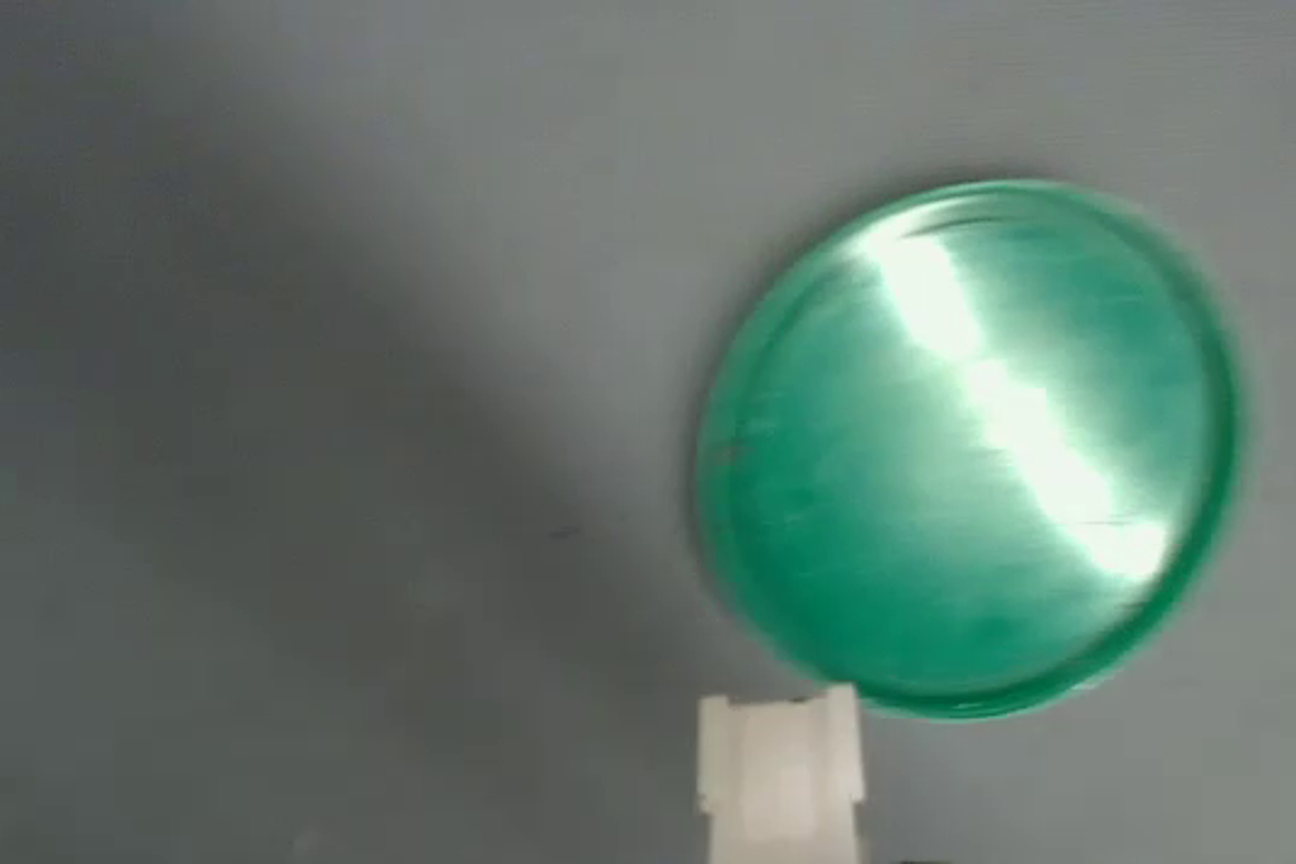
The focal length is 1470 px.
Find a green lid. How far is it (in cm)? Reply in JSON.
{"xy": [969, 435], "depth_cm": 23.4}
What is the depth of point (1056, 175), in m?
0.224
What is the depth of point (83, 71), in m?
0.202
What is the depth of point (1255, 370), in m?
0.239
